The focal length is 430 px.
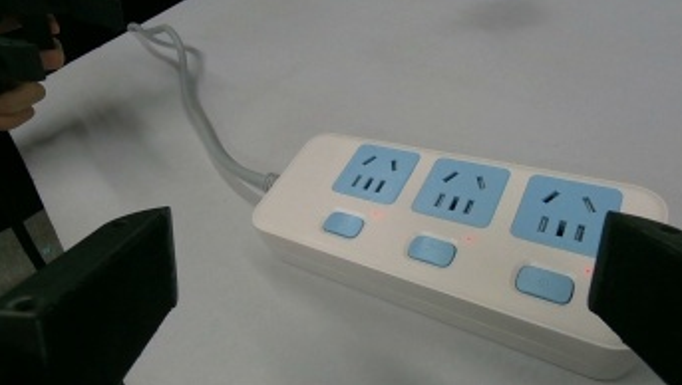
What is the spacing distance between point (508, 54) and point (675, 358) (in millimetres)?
255

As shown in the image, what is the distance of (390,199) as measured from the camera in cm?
19.5

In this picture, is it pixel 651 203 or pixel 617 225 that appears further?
pixel 651 203

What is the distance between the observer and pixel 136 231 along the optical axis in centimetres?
8.0

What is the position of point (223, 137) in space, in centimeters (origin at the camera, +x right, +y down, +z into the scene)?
(-8.7, -4.1, 32.0)

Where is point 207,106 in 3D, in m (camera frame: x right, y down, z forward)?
(-0.111, -0.072, 0.358)

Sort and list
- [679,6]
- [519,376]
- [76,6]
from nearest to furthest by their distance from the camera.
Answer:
1. [519,376]
2. [679,6]
3. [76,6]

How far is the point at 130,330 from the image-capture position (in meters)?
0.076

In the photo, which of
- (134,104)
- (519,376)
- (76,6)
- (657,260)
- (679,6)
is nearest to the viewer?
(657,260)

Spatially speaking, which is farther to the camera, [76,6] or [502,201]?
[76,6]

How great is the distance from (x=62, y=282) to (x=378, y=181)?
155mm

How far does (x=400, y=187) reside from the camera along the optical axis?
19.8 centimetres

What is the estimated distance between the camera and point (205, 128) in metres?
0.328

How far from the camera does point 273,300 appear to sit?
212mm

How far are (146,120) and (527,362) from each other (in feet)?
1.124

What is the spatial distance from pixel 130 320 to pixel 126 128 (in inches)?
13.47

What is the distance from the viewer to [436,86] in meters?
0.289

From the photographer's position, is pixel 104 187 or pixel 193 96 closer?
pixel 104 187

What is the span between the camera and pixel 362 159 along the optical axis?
0.713ft

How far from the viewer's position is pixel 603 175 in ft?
0.680

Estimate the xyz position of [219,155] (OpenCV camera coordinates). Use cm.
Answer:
(-8.4, -2.6, 29.9)

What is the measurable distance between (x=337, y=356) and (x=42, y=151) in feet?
1.161

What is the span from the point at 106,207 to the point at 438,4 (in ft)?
1.000
